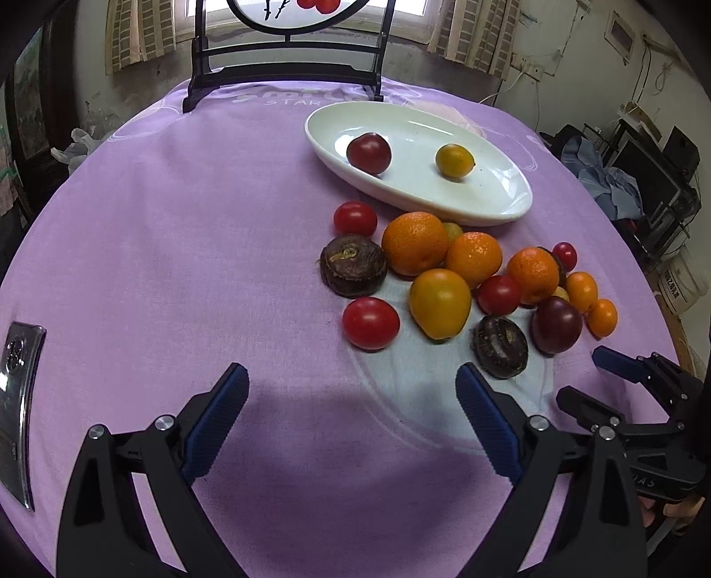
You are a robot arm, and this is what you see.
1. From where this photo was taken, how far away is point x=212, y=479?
9.9 cm
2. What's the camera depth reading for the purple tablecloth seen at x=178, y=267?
16.3 cm
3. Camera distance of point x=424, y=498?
10.7 cm
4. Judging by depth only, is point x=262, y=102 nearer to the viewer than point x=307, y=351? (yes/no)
no
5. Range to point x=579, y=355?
16.6 cm
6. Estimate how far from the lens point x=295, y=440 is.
11.9 cm
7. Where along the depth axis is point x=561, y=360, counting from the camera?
16.3 cm
